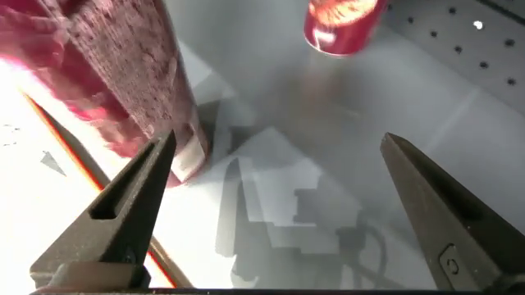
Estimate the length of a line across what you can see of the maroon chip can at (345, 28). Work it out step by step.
Actual size ≈ 5.8 cm
Edges: (304, 28), (373, 28)
Size in the image = 373 - 304 = 69 px
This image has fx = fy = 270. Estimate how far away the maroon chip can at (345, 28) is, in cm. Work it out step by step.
Distance from the camera = focal length × actual size / size in the image = 270 × 5.8 / 69 = 22.7 cm
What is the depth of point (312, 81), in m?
0.245
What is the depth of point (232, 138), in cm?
21.9
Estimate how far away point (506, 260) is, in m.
0.063
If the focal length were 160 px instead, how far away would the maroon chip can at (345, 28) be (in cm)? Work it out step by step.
Distance from the camera = focal length × actual size / size in the image = 160 × 5.8 / 69 = 13.4 cm
